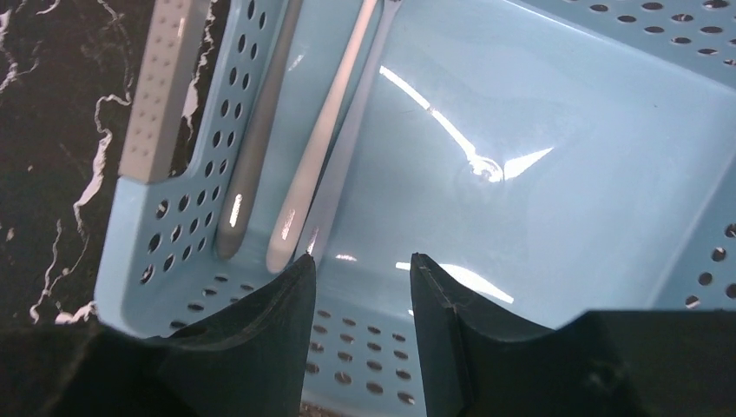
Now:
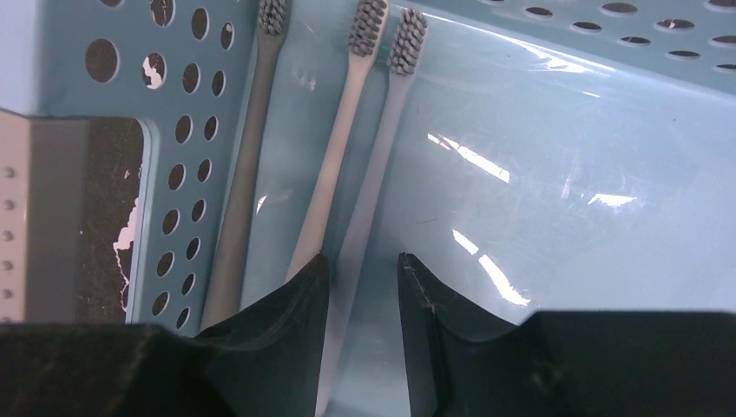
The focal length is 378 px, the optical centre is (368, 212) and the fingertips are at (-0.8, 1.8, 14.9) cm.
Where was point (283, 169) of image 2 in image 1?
[303, 73]
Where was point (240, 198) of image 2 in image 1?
[270, 92]
